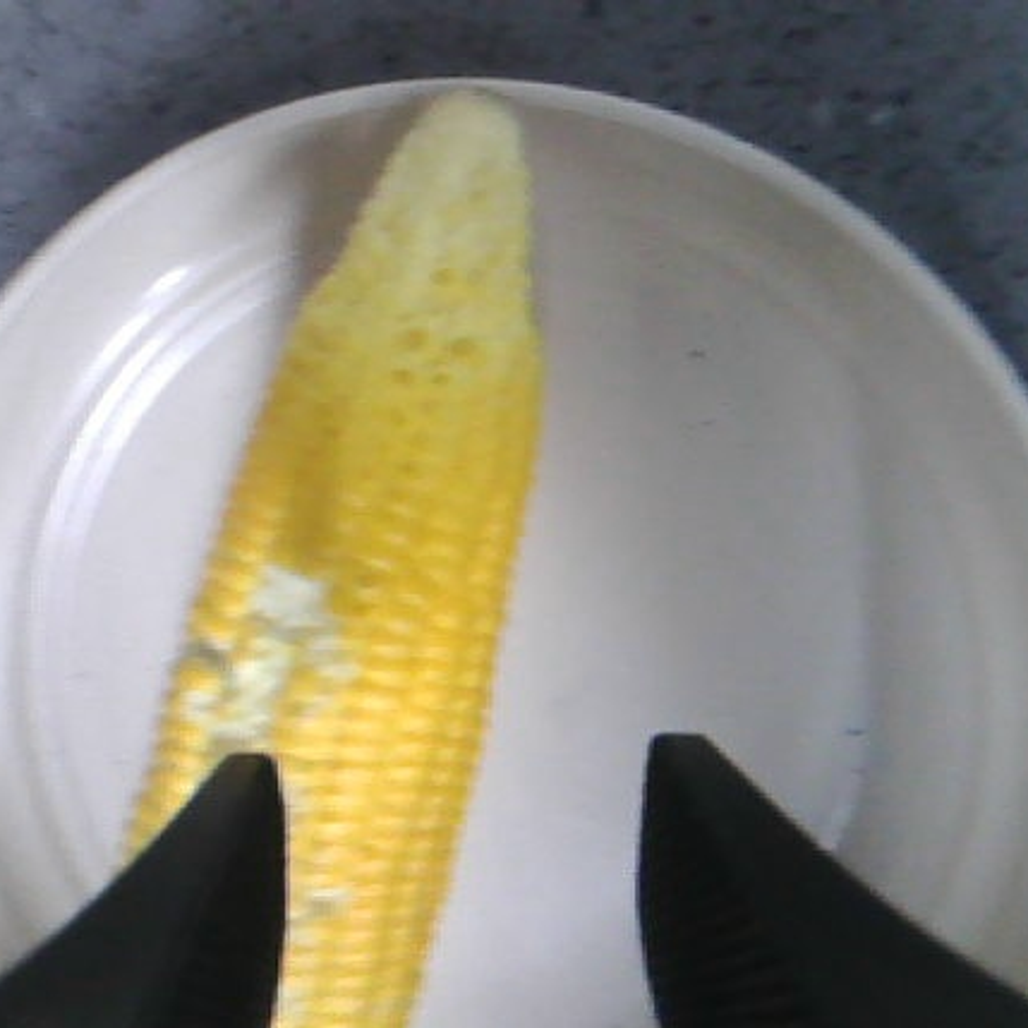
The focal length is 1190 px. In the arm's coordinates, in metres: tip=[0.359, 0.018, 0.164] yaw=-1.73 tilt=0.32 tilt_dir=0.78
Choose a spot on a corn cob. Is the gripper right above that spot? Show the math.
Corn cob: pixel (377, 597)
Where the gripper would land: (571, 614)
Error right in the picture ≈ -0.022 m
Error up in the picture ≈ 0.009 m
Picture right, in the arm's axes = (cos(yaw), sin(yaw)) = (cos(-1.73), sin(-1.73)) = (-0.159, -0.987)
Picture up, in the arm's axes = (-sin(yaw), cos(yaw)) = (0.987, -0.159)
Move = error right × picture right + error up × picture up = -0.022 × (-0.159, -0.987) + 0.009 × (0.987, -0.159) = (0.012, 0.020) m
Goal = tip + move = (0.359, 0.018) + (0.012, 0.020) = (0.371, 0.038) m
Length of the move = √(0.012² + 0.020²) = 0.023 m
Lined up (within 0.02 m)? 0.023 ≥ 0.02, so no
